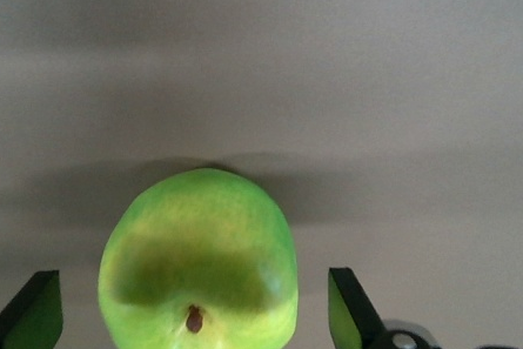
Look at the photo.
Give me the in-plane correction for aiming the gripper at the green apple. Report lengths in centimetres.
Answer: 0.1 cm to the right, 0.4 cm down
